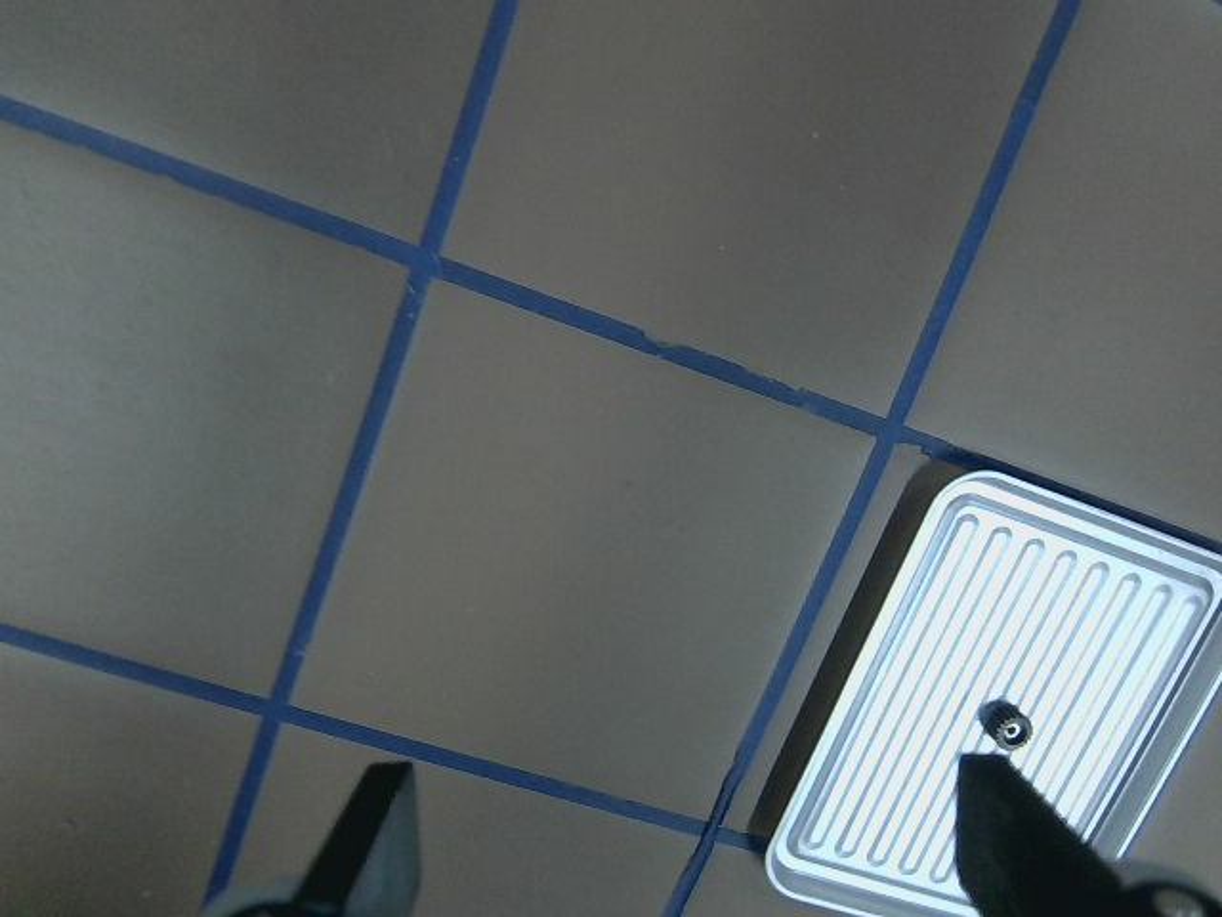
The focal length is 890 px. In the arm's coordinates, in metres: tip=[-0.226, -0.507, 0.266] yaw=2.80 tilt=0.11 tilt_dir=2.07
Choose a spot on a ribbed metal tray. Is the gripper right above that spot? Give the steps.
Ribbed metal tray: at (1054, 606)
Going straight down, the gripper lands at: (593, 473)
Gap right in the image ≈ 0.242 m
Gap up in the image ≈ -0.082 m
Image right, in the arm's axes = (cos(yaw), sin(yaw)) = (cos(2.80), sin(2.80)) = (-0.942, 0.335)
Image up, in the arm's axes = (-sin(yaw), cos(yaw)) = (-0.335, -0.942)
Move = gap right × image right + gap up × image up = 0.242 × (-0.942, 0.335) + (-0.082) × (-0.335, -0.942) = (-0.200, 0.158) m
Goal = tip + move = (-0.226, -0.507) + (-0.200, 0.158) = (-0.426, -0.349) m
Length of the move = √((-0.200)² + 0.158²) = 0.255 m
Lined up (within 0.02 m)? 0.255 ≥ 0.02, so no
